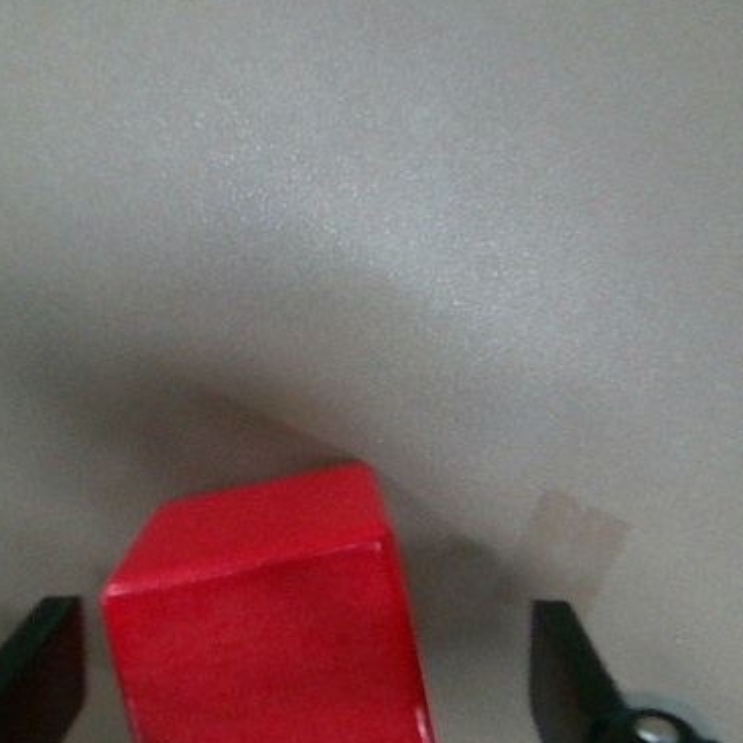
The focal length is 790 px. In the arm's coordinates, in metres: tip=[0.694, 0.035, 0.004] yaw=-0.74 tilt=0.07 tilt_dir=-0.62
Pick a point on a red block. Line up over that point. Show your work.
Red block: pixel (254, 603)
Where the gripper would land: (308, 620)
Error right in the picture ≈ -0.008 m
Error up in the picture ≈ 0.022 m
Picture right, in the arm's axes = (cos(yaw), sin(yaw)) = (cos(-0.74), sin(-0.74)) = (0.738, -0.674)
Picture up, in the arm's axes = (-sin(yaw), cos(yaw)) = (0.674, 0.738)
Move = error right × picture right + error up × picture up = -0.008 × (0.738, -0.674) + 0.022 × (0.674, 0.738) = (0.009, 0.022) m
Goal = tip + move = (0.694, 0.035) + (0.009, 0.022) = (0.703, 0.057) m
Length of the move = √(0.009² + 0.022²) = 0.024 m
Lined up before the move (within 0.02 m)? 0.024 ≥ 0.02, so no
